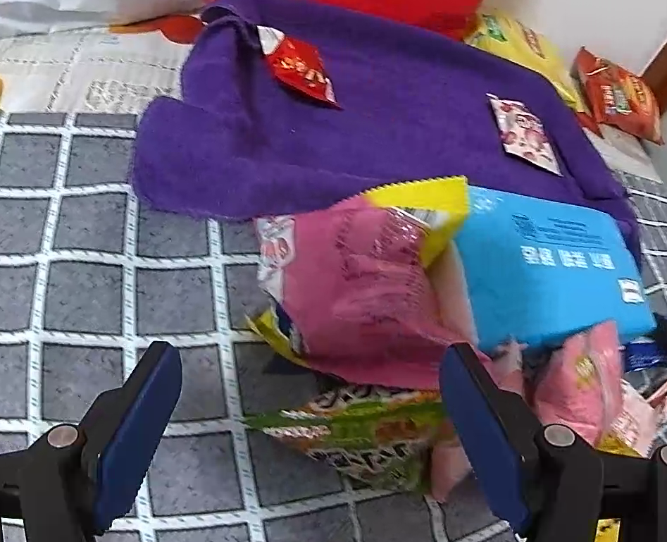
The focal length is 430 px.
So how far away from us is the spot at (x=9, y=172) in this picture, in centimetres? 18.0 cm.
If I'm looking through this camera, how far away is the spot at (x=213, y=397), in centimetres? 17.4 cm.
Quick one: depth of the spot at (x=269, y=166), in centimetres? 19.7 cm.
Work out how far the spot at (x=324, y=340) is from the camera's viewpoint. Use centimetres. 15.4 cm.
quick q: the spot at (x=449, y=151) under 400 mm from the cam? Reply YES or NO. YES.
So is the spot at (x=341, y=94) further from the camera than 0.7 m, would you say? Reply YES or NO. NO.
